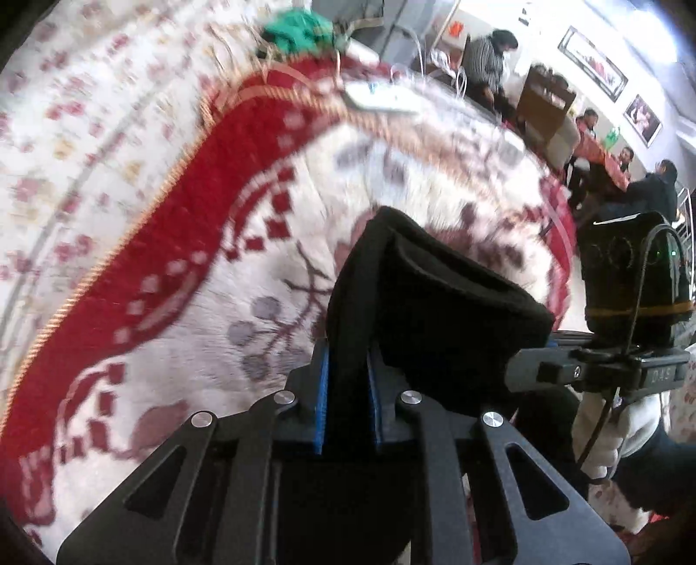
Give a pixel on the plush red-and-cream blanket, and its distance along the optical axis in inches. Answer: (x=182, y=260), 9 in
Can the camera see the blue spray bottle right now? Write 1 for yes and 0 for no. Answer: 0
